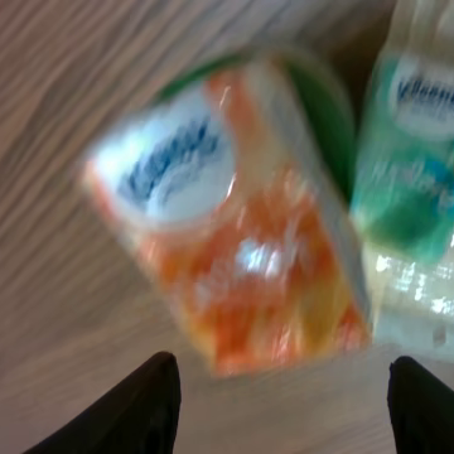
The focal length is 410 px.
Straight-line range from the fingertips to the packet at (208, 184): 5 centimeters.
